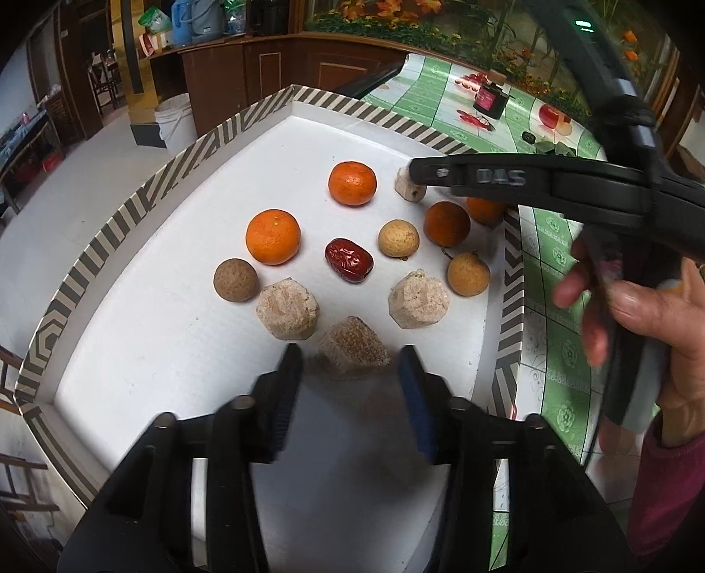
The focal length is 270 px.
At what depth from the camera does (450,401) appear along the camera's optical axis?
7.8 centimetres

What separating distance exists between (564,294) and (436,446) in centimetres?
10.1

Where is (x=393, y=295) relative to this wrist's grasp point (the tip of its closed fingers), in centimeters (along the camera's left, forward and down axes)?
(-2.4, 1.4, -3.1)

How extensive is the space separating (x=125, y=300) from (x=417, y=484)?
186 millimetres

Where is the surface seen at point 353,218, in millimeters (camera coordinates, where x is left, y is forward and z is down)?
(-3, 176, -46)

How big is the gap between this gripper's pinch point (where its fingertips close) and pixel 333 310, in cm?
2.7

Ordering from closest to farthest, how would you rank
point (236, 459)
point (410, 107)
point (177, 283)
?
point (236, 459), point (177, 283), point (410, 107)

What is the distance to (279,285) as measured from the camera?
0.418 feet

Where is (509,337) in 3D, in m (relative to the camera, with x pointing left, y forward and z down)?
(-0.084, 0.124, 0.026)

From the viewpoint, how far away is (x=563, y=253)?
0.21m

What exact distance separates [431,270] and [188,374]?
152mm

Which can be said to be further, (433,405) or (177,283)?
(177,283)

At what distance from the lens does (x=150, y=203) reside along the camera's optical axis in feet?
0.41

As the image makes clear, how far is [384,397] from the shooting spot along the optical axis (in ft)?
0.41

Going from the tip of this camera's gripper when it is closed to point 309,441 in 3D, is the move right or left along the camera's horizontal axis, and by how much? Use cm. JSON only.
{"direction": "left", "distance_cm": 1.8}

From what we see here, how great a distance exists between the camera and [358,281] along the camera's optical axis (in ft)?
0.50

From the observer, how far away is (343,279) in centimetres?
15.2

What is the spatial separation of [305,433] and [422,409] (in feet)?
0.19

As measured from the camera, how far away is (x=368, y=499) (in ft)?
0.32

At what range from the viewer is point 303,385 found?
12.1cm

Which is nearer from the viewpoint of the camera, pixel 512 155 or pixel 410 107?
pixel 512 155

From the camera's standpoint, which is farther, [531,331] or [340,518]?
[531,331]

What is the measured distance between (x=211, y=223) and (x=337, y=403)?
13.1 centimetres

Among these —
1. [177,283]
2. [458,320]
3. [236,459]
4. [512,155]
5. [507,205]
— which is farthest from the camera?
[507,205]

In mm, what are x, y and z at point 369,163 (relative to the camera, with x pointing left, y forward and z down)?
(-17, 211, -105)

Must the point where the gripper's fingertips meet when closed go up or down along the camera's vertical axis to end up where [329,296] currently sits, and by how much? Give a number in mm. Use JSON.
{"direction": "up", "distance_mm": 30}

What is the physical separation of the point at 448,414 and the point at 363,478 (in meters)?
0.06
